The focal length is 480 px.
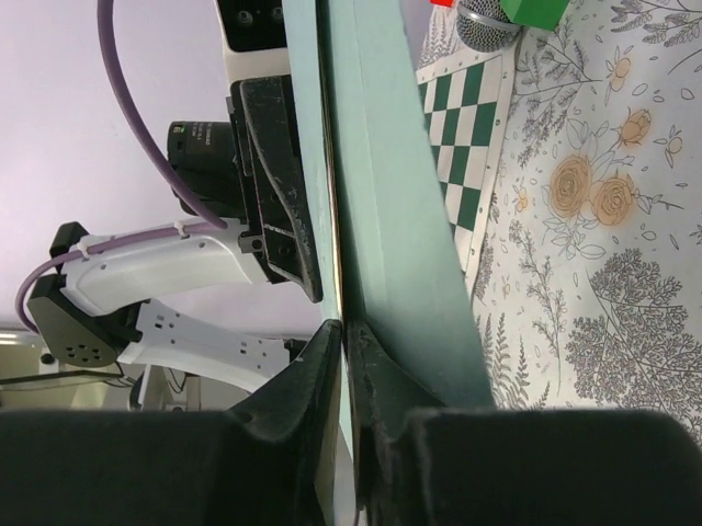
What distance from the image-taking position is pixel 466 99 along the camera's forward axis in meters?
0.455

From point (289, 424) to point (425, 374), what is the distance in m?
0.047

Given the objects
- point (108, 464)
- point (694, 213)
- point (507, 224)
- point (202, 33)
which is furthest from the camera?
point (202, 33)

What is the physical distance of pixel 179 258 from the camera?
40.1 cm

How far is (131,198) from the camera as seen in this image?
0.783 meters

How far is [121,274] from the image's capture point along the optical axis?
1.343ft

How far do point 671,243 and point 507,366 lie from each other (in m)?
0.157

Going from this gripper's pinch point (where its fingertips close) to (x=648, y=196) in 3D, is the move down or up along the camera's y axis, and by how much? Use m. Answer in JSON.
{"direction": "up", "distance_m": 0.053}

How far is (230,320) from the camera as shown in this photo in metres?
0.972

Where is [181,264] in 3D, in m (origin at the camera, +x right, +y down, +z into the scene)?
(-0.145, 0.002, 0.404)

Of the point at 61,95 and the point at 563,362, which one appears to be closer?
the point at 563,362

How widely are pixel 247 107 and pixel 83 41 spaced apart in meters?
0.549

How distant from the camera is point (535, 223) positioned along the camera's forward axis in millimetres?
333

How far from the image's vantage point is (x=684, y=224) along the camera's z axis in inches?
8.58

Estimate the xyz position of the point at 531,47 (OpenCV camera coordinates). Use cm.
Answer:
(13.5, -16.1, 35.5)

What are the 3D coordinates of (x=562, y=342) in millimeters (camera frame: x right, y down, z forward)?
(131, 50, 295)

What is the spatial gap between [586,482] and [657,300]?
23.9cm

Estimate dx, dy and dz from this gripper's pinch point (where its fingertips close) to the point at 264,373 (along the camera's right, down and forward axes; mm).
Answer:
(-103, 114, 426)

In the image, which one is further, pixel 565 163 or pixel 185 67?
pixel 185 67

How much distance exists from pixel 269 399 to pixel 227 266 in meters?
0.339

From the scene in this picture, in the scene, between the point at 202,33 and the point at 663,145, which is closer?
the point at 663,145

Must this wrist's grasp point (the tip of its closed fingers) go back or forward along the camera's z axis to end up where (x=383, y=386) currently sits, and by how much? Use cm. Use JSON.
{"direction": "back", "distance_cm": 6.1}

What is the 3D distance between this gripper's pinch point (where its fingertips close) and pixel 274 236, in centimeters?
12.4

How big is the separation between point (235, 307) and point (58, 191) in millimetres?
372

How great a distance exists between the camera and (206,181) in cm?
33.1

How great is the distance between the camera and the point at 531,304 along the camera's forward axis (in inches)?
12.94

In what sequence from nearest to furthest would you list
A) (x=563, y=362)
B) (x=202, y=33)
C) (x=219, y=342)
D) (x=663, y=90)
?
(x=663, y=90)
(x=563, y=362)
(x=219, y=342)
(x=202, y=33)
